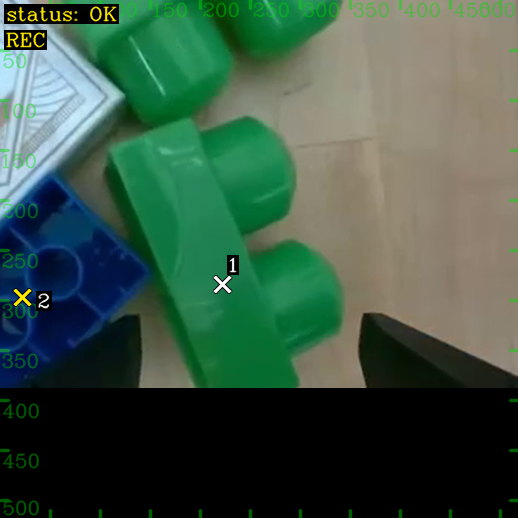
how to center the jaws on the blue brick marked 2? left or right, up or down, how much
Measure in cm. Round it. left 5 cm and up 1 cm
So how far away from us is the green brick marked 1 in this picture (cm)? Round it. around 10 cm
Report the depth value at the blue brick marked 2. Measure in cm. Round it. around 10 cm
